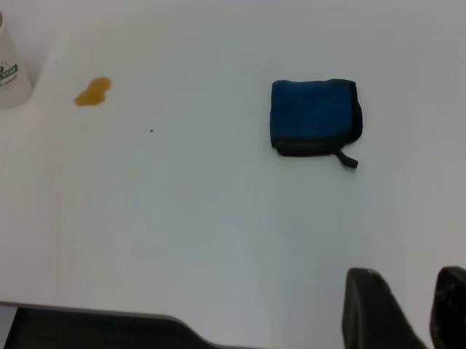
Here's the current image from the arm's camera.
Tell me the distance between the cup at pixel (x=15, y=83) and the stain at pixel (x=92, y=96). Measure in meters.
0.100 metres.

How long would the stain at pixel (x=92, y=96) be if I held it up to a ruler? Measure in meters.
0.055 metres.

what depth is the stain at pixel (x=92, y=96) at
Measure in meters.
0.633 metres.

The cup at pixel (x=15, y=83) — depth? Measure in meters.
0.605 metres.

